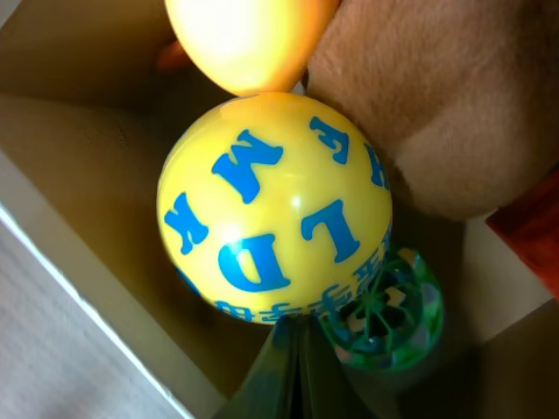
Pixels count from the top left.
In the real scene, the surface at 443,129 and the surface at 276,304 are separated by 2 inches, point to point.
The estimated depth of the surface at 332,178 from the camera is 3 inches.
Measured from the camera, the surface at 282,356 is 3 inches away.
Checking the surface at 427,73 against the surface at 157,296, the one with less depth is the surface at 427,73.
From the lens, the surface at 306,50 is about 3 inches away.
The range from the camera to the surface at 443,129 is 3 inches.
